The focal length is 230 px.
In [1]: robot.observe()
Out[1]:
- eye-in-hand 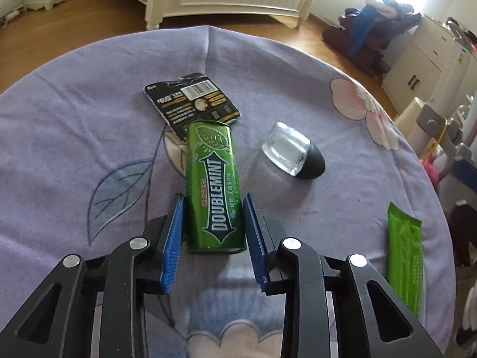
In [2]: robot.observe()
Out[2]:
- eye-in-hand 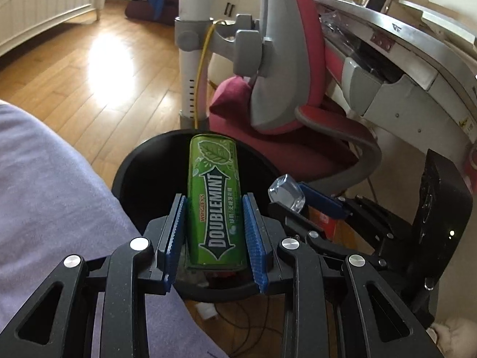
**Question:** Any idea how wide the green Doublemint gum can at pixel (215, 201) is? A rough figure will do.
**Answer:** It measures about 3 centimeters.

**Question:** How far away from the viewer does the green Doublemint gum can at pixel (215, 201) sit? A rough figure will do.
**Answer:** 11 centimeters or so.

